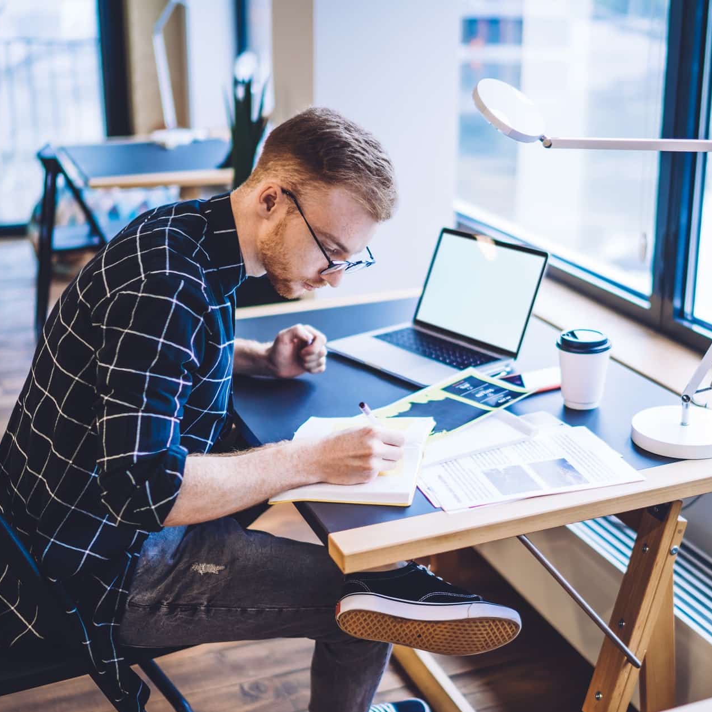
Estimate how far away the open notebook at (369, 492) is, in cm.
142.7
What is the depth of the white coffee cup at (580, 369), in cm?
170.7
